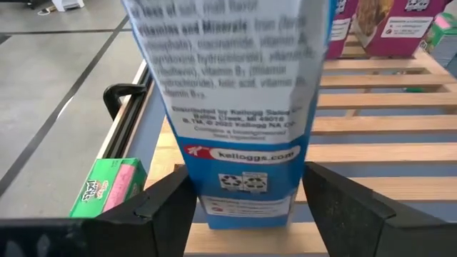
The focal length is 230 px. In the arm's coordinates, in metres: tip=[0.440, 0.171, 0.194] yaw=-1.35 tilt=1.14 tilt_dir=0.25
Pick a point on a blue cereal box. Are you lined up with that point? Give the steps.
Blue cereal box: pixel (233, 52)
Going straight down, the gripper lands at: (251, 201)
Error right in the picture ≈ -0.005 m
Error up in the picture ≈ -0.016 m (measured parallel to the ground, though from here the point appears above the landing spot)
Picture right, in the arm's axes = (cos(yaw), sin(yaw)) = (cos(-1.35), sin(-1.35)) = (0.219, -0.976)
Picture up, in the arm's axes = (-sin(yaw), cos(yaw)) = (0.976, 0.219)
Move = error right × picture right + error up × picture up = -0.005 × (0.219, -0.976) + (-0.016) × (0.976, 0.219) = (-0.017, 0.001) m
Target = tip + move = (0.440, 0.171) + (-0.017, 0.001) = (0.423, 0.172) m
Distance to move = √((-0.017)² + 0.001²) = 0.017 m
Lined up (within 0.02 m)? 0.017 < 0.02, so yes
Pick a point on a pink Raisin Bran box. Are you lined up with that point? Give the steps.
Pink Raisin Bran box: pixel (393, 21)
Going straight down, the gripper lands at: (251, 201)
Error right in the picture ≈ 0.136 m
Error up in the picture ≈ 0.150 m
Picture right, in the arm's axes = (cos(yaw), sin(yaw)) = (cos(-1.35), sin(-1.35)) = (0.219, -0.976)
Picture up, in the arm's axes = (-sin(yaw), cos(yaw)) = (0.976, 0.219)
Move = error right × picture right + error up × picture up = 0.136 × (0.219, -0.976) + 0.150 × (0.976, 0.219) = (0.176, -0.100) m
Target = tip + move = (0.440, 0.171) + (0.176, -0.100) = (0.616, 0.071) m
Distance to move = √(0.176² + (-0.100)²) = 0.202 m
Lined up (within 0.02 m)? 0.202 ≥ 0.02, so no
